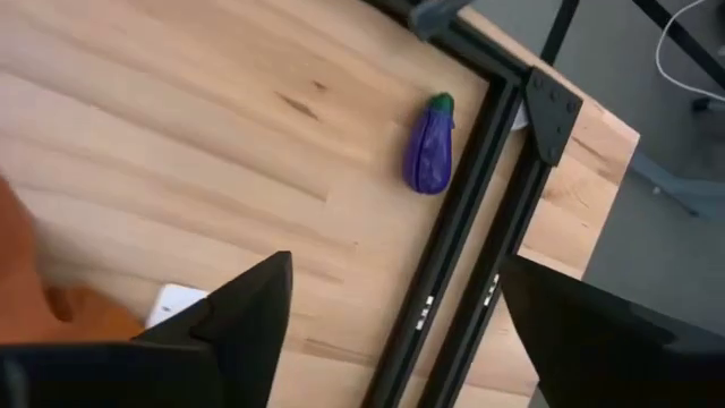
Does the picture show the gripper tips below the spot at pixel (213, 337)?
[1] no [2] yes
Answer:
1
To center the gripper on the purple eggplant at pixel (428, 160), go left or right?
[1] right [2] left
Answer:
1
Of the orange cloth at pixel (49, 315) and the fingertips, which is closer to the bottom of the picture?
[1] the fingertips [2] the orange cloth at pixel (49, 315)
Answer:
2
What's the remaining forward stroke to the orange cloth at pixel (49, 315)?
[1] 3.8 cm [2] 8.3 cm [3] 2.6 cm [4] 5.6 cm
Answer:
4
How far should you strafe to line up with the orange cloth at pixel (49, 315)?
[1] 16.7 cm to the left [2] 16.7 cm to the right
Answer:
1
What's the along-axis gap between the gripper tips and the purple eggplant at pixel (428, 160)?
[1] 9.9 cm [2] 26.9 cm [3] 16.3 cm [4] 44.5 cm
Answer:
3
